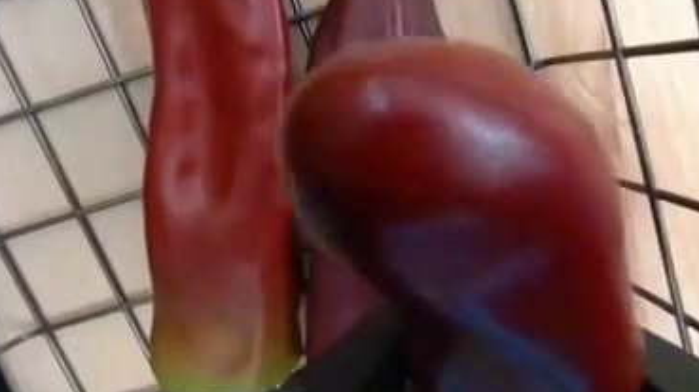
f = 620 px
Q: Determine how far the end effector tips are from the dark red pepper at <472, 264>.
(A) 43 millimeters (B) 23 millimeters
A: A
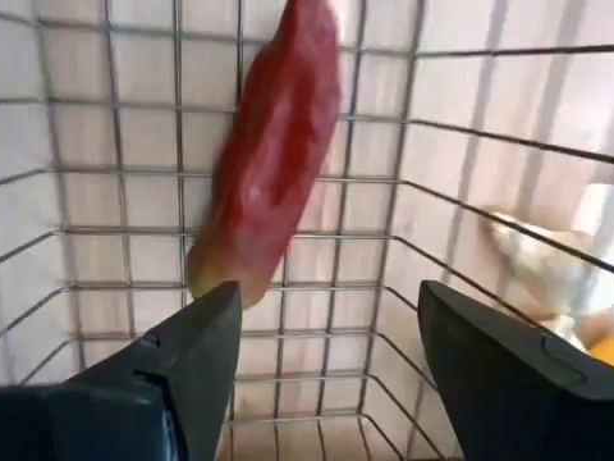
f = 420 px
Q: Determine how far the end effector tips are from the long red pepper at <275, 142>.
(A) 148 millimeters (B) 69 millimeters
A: B
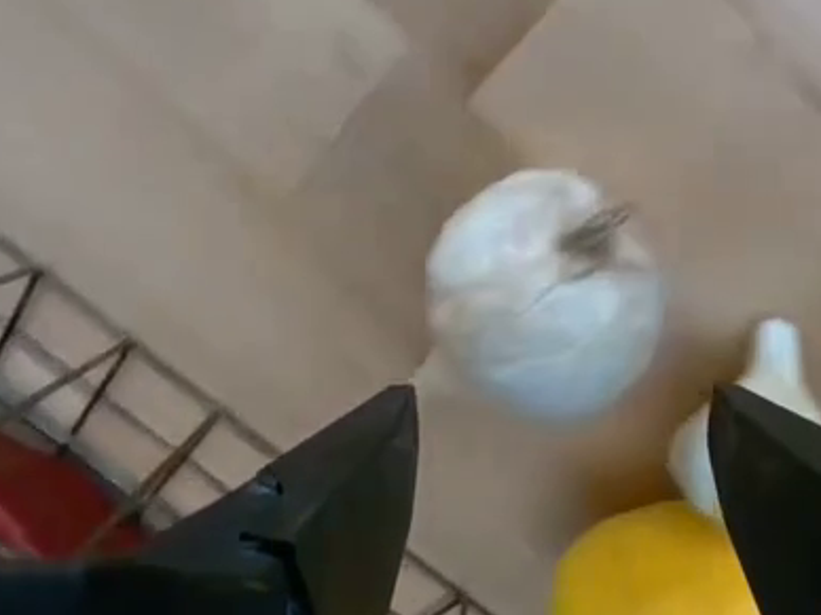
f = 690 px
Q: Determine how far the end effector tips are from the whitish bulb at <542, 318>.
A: 17 millimeters
